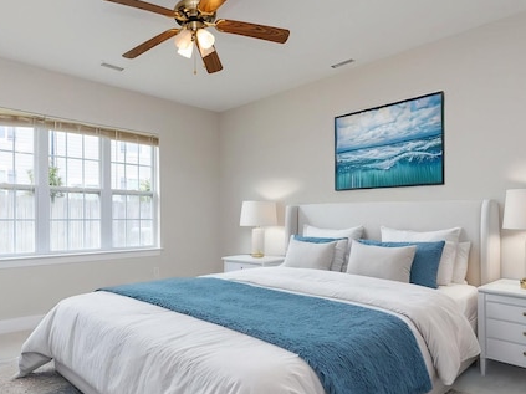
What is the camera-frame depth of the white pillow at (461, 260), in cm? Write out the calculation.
Opposite edges: (464, 241), (458, 284)
Actual span across the view ≈ 34.0 cm
Span in the image = √((464 − 458)² + (284 − 241)²) = 43 px
Focal length ≈ 380 px
Distance from the camera = focal length × actual span ÷ span in the image = 380 × 34.0 ÷ 43 = 300.5 cm
